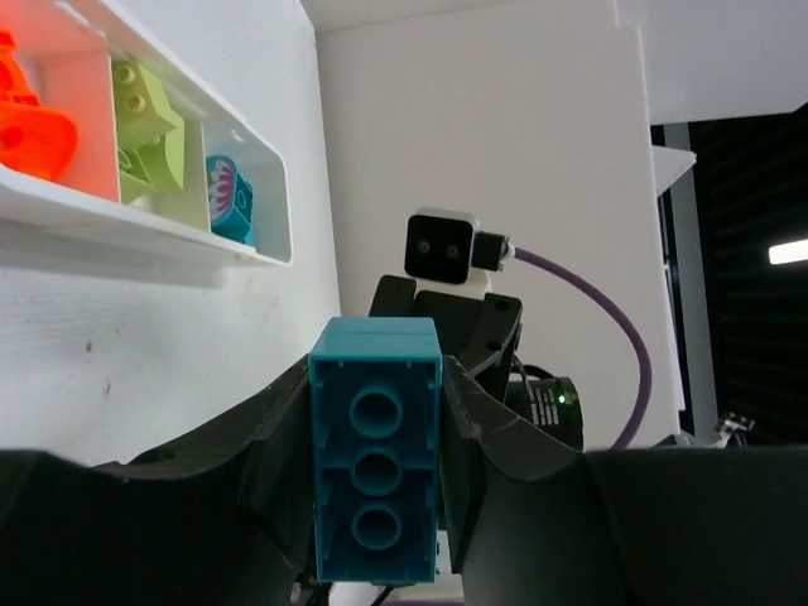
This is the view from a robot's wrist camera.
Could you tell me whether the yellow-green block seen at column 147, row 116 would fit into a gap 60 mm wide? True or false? True
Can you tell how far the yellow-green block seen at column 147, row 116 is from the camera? About 245 mm from the camera.
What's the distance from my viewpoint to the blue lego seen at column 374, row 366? Maybe 118 mm.
